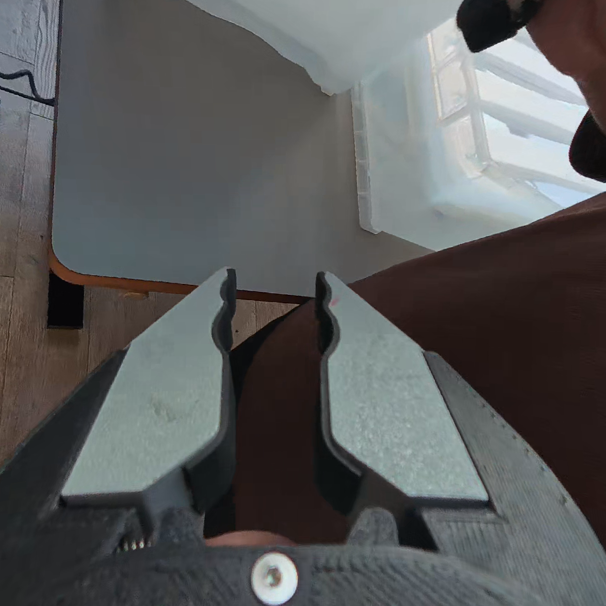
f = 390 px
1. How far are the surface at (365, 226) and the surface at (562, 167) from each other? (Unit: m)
Straight line: 0.300 m.
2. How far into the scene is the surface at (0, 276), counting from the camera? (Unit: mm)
Around 833 mm.
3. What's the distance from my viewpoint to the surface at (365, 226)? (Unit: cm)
Somewhere near 52.4 cm.
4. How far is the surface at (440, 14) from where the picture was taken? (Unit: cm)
Roughly 42.9 cm.
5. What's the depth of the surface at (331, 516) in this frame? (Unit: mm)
Roughly 226 mm from the viewpoint.
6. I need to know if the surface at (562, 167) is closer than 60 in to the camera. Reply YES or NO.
YES
